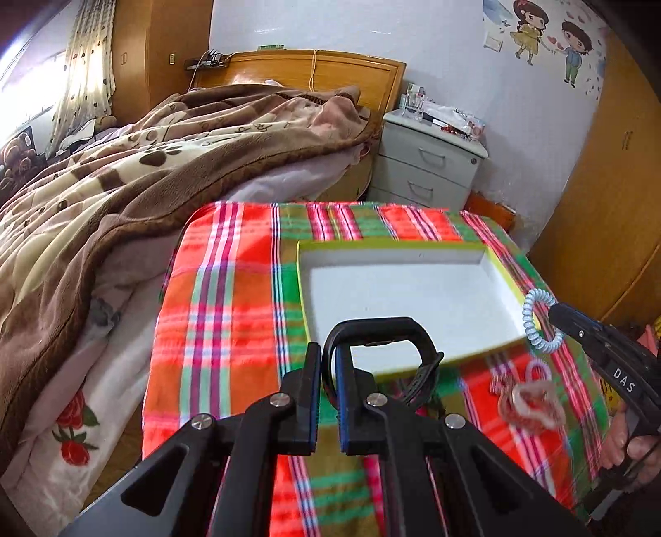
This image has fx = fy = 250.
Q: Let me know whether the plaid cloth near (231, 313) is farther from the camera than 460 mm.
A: no
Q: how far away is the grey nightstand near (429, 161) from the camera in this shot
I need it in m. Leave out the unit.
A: 0.798
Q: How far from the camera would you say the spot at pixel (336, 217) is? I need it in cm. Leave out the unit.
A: 36.0
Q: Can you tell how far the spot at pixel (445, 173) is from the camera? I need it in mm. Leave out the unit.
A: 801
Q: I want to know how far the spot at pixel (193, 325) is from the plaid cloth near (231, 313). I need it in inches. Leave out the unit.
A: 1.6
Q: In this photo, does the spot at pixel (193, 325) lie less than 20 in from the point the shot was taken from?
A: yes
